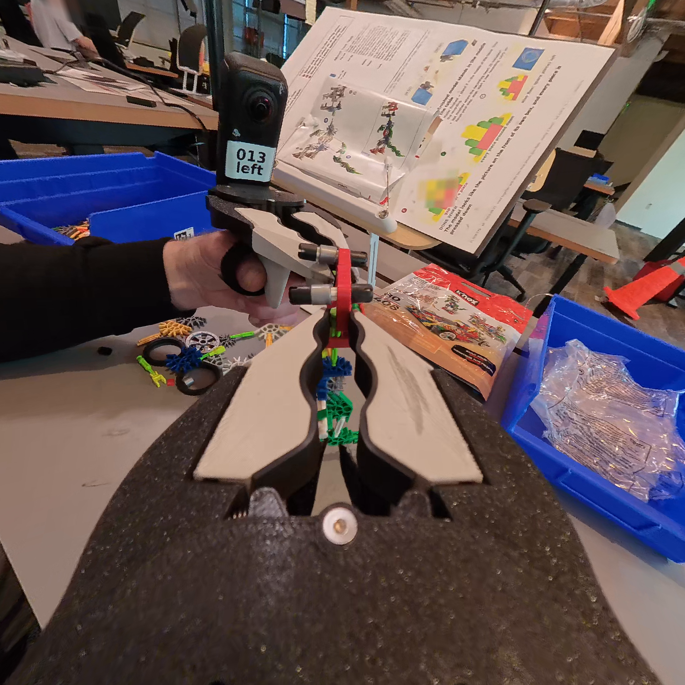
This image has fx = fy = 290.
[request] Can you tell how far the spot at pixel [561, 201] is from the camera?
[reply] About 84.2 in.
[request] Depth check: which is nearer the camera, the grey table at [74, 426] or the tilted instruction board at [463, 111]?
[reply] The grey table.
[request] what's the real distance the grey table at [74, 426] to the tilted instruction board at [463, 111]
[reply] About 21.8 in.
